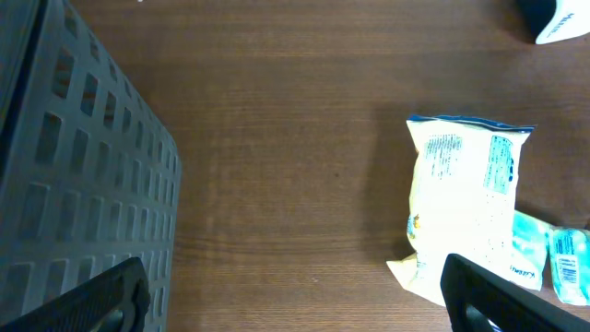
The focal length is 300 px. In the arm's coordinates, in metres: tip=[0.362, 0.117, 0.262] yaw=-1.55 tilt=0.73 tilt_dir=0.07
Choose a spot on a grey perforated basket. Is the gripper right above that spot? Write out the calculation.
Grey perforated basket: pixel (90, 161)
Where the gripper would land: (306, 256)
Error right in the image ≈ -0.130 m
Error up in the image ≈ 0.058 m
Image right, in the arm's axes = (cos(yaw), sin(yaw)) = (cos(-1.55), sin(-1.55)) = (0.021, -1.000)
Image up, in the arm's axes = (-sin(yaw), cos(yaw)) = (1.000, 0.021)
Move = error right × image right + error up × image up = -0.130 × (0.021, -1.000) + 0.058 × (1.000, 0.021) = (0.055, 0.131) m
Target = tip + move = (0.362, 0.117) + (0.055, 0.131) = (0.417, 0.248) m
Length of the move = √(0.055² + 0.131²) = 0.142 m
Lined up (within 0.02 m)? 0.142 ≥ 0.02, so no
